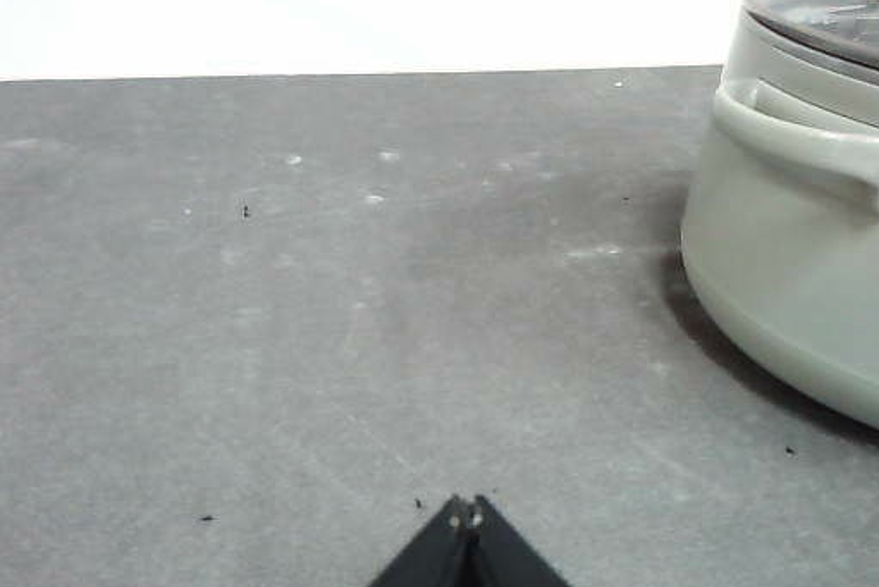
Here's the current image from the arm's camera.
Is the closest approach of the TCP's axis to the pot seen at x=867, y=279 within 2 inches? (yes/no) -> No
What's the camera depth reading for the pot seen at x=867, y=279? Report lengths in inches. -> Roughly 10.4 inches
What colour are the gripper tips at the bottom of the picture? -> black
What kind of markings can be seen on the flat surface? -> white smudges and small dark specks
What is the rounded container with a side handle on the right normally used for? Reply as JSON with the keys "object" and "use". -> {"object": "pot", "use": "cooking food"}
